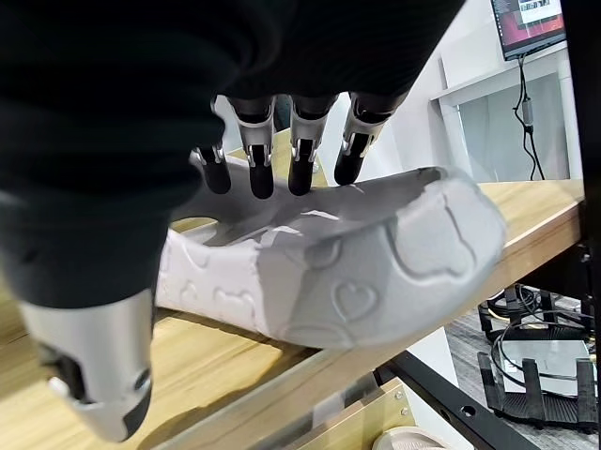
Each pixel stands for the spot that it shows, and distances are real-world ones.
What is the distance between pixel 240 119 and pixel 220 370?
0.342 feet

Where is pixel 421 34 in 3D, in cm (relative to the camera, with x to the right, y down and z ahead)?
(3.0, -4.6, 6.6)

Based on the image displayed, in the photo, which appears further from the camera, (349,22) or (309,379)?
(309,379)

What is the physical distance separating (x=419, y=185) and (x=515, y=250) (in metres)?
0.049

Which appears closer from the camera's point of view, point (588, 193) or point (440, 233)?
point (440, 233)

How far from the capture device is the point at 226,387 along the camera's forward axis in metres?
0.104

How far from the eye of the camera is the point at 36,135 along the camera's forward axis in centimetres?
4.4

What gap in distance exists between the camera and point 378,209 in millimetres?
136

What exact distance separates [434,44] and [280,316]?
3.40 inches

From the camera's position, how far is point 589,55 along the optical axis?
0.118 metres

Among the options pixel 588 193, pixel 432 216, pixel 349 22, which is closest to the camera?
pixel 349 22

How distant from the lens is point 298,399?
105 mm

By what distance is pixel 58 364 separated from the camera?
0.206 ft

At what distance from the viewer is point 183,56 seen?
0.152ft

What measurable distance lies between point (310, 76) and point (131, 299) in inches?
2.63

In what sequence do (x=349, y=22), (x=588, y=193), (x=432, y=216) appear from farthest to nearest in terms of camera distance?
(x=588, y=193)
(x=432, y=216)
(x=349, y=22)

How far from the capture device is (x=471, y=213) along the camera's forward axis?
0.095 m

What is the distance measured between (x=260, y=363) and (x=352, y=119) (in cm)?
10.4

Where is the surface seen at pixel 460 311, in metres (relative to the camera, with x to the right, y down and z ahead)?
(0.063, 0.026, 0.107)

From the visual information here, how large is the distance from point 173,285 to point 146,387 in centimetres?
6.0

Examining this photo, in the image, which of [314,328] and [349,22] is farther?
[314,328]

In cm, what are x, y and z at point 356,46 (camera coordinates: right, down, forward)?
(1.6, -4.3, 6.7)

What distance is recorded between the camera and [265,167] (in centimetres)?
15.6
